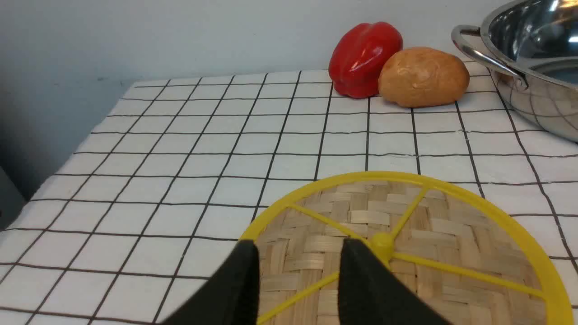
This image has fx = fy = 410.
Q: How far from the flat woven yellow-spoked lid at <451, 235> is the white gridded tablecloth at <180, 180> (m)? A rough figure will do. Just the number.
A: 0.27
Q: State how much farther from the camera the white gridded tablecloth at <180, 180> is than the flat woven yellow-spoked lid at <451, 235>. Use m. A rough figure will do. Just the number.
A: 0.15
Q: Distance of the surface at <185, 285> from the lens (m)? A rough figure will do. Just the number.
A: 0.31
